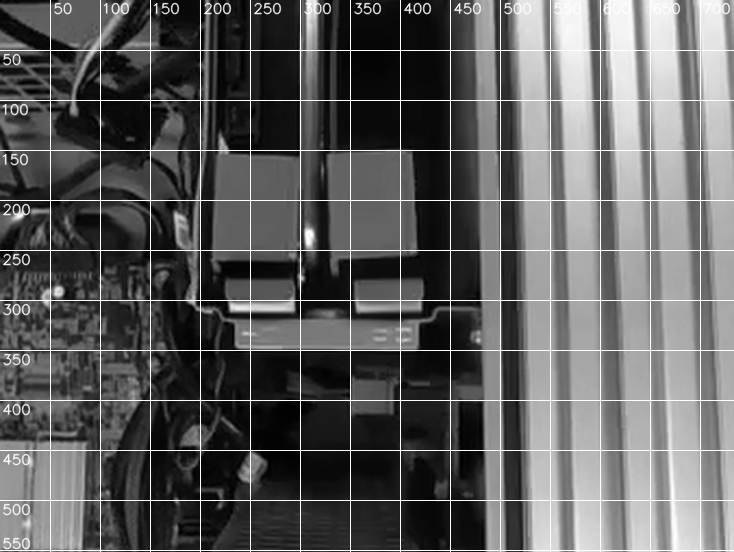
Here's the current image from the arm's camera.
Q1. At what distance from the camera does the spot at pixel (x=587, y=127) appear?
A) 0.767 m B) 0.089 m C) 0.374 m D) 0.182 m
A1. C

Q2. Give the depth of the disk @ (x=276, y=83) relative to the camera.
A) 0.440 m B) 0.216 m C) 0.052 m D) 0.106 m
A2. B

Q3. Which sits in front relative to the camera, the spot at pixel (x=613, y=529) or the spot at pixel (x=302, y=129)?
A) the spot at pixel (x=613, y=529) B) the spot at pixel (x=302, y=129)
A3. B

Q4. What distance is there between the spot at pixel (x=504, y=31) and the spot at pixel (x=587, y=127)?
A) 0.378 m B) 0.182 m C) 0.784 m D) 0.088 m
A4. B

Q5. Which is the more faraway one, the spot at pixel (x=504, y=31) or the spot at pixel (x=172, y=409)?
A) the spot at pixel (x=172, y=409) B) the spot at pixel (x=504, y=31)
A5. A

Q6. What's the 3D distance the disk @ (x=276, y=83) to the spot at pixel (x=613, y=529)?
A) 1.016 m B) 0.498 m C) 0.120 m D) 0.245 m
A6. D

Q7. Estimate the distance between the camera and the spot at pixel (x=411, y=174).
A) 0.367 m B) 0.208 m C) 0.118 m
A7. B

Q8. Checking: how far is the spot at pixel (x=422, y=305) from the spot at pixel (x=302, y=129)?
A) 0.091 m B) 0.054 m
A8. B

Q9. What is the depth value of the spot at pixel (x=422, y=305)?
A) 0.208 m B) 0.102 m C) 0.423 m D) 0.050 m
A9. A

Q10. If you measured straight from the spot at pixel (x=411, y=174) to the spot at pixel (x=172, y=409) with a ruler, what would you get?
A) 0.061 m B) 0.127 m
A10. B

